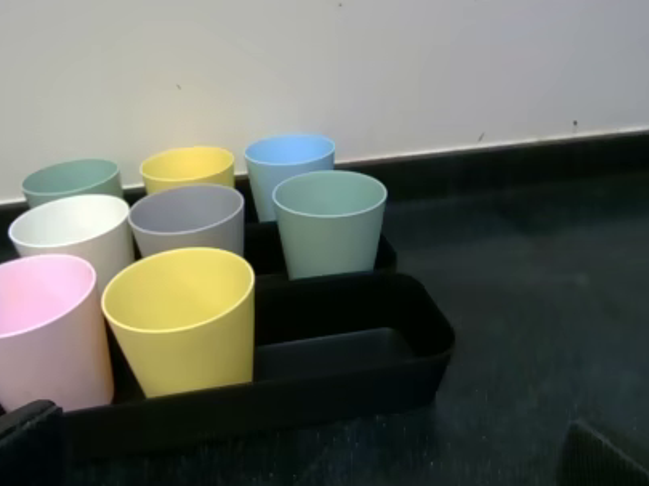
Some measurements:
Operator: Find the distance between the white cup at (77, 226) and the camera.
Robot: about 356mm
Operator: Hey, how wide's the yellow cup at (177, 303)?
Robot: about 64mm
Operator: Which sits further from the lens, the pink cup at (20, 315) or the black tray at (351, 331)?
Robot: the black tray
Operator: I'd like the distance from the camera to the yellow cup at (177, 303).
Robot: about 291mm
